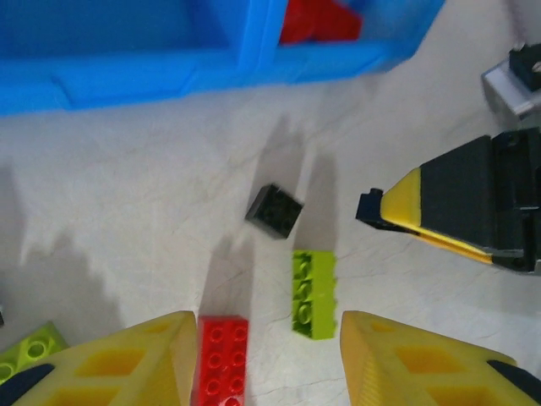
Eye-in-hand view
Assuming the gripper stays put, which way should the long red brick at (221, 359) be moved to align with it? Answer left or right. right
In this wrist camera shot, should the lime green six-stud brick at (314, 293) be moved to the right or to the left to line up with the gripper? left
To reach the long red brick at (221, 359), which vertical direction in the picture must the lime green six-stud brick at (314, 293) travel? down
